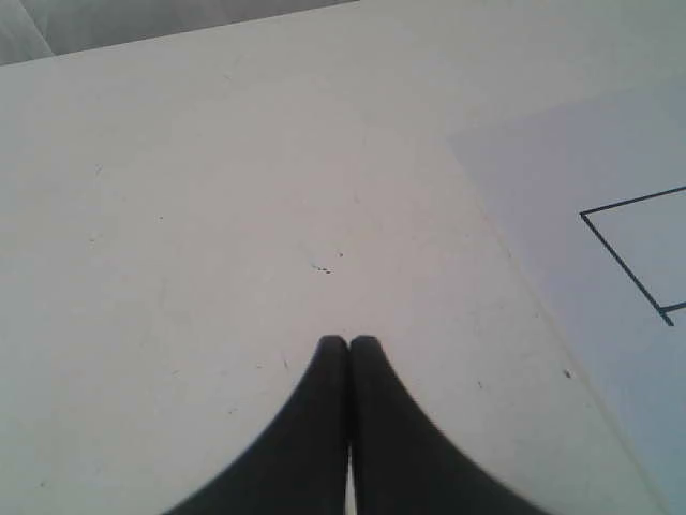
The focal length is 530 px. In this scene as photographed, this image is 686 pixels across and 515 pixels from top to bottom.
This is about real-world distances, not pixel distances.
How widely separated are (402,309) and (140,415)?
0.484 ft

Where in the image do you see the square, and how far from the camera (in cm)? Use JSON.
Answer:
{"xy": [638, 252], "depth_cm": 29.6}

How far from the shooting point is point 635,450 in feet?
0.73

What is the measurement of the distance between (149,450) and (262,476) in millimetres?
221

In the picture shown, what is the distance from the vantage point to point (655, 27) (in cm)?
48.6

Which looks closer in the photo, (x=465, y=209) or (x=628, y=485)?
(x=628, y=485)

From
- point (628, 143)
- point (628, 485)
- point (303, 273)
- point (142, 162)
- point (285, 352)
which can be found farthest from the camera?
point (142, 162)

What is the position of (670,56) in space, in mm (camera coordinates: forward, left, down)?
(447, -276, -149)

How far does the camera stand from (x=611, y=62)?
0.45m

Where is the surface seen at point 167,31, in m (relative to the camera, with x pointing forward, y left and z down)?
(0.718, 0.234, -0.272)

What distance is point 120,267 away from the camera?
0.36 meters

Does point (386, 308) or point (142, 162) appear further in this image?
point (142, 162)

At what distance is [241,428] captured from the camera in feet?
0.85

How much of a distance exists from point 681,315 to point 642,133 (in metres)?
0.16

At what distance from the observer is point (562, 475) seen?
0.714ft

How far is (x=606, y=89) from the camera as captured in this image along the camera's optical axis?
0.43m

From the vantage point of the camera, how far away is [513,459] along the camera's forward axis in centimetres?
22.6

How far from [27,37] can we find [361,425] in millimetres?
820
